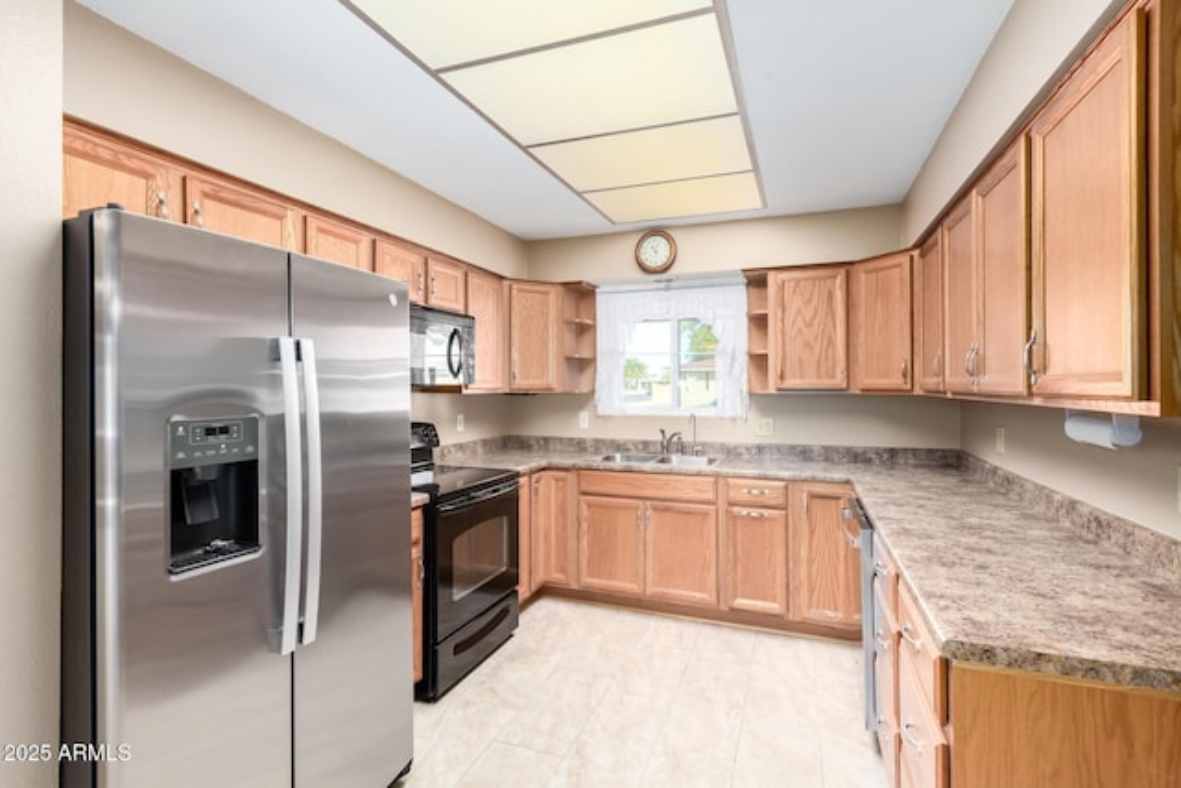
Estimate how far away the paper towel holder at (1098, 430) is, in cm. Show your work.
Opposite edges: (1063, 428), (1142, 434)
Actual span ≈ 20.9 cm
Span in pixels = √((1142 - 1063)² + (434 - 428)²) = 79 px
Focal length ≈ 560 px
Depth = focal length × actual span / span in pixels = 560 × 20.9 / 79 = 148.2 cm
